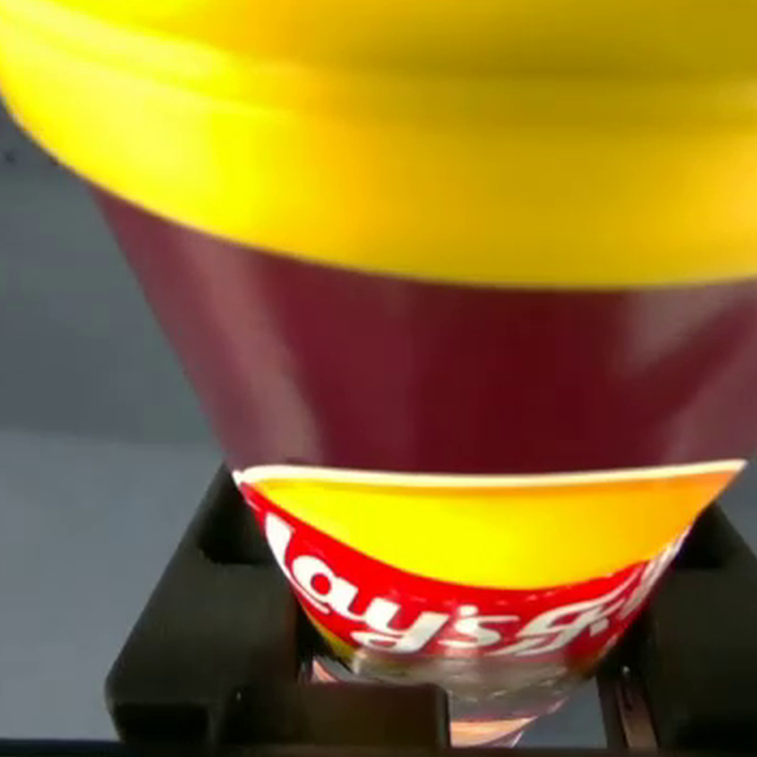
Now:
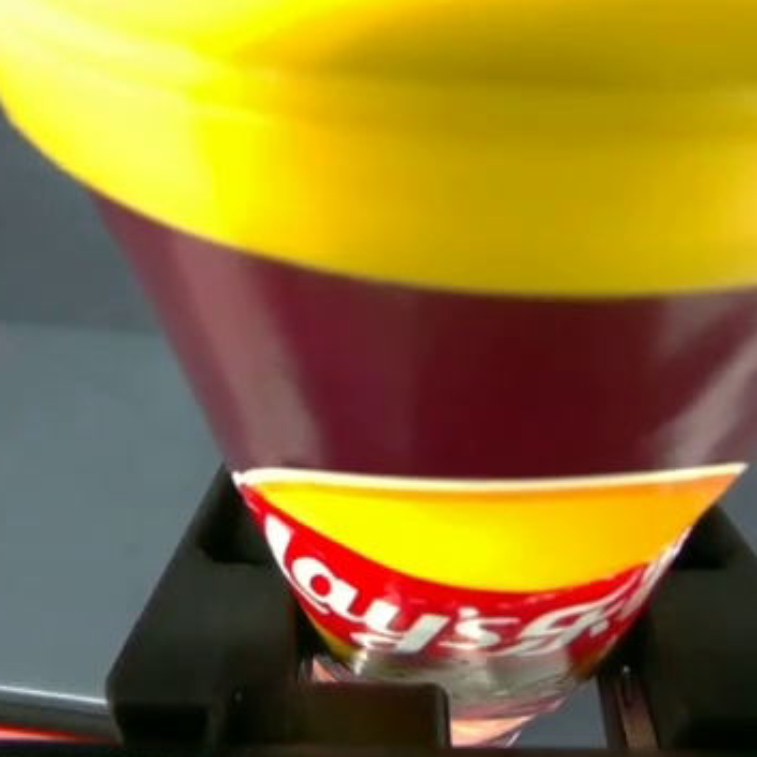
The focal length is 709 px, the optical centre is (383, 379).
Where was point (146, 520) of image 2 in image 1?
[38, 638]
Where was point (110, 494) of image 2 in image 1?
[6, 610]
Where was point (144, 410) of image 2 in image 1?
[49, 520]
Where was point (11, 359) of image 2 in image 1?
out of view
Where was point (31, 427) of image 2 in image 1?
out of view
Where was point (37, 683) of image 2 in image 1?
out of view
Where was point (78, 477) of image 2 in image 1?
out of view
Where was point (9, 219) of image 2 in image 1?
out of view
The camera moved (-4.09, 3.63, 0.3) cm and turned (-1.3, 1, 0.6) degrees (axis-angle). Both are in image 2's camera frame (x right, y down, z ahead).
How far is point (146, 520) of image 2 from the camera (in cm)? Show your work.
In image 1: (38, 638)
Lens distortion: small
Corrected for the turn = (38, 638) rotated by (1.3, -1, -0.6) degrees = (28, 626)
Shift in x = 28 − 146 = -118 px
Pixels from centre = 28 − 383 = -355 px
Depth = (focal length × move right − pixels from centre × move ahead) / shift = (709 × (-4.09) − (-355) × 0.3) / (-118) = (-2899.81 − (-106.5)) / (-118) = -2793.31 / (-118) = 23.7 cm
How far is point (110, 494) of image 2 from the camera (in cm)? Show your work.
In image 1: (6, 610)
Lens distortion: small
Corrected for the turn = (6, 610) rotated by (1.3, -1, -0.6) degrees = (-5, 598)
Shift in x = -5 − 110 = -115 px
Pixels from centre = -5 − 383 = -388 px
Depth = (focal length × move right − pixels from centre × move ahead) / shift = (709 × (-4.09) − (-388) × 0.3) / (-115) = (-2899.81 − (-116.4)) / (-115) = -2783.41 / (-115) = 24.2 cm
